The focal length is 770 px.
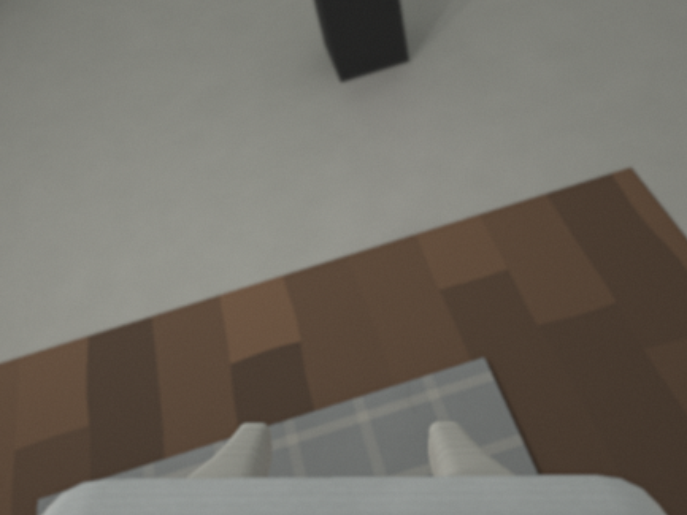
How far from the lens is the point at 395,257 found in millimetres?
435

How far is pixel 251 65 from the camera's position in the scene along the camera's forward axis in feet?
5.751

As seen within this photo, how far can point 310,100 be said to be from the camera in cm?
162.3

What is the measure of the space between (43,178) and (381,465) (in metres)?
1.455

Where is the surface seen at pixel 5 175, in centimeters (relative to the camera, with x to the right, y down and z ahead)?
(-73.6, -18.0, 165.7)

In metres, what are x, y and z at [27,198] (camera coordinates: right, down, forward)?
(-0.658, -0.122, 1.587)

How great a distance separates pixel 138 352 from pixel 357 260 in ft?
0.437

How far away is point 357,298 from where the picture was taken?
421 mm

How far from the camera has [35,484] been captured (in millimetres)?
383

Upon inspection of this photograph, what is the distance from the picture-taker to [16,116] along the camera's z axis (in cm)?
180.4

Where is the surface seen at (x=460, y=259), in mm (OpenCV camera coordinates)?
(65, 1, 425)

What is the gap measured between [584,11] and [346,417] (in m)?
1.500

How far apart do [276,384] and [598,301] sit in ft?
0.556

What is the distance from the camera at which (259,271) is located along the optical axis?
1.327m

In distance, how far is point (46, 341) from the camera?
1315 mm

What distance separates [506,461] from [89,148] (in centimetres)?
149.9

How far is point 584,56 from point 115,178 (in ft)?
3.247

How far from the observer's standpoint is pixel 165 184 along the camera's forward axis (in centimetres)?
153.1
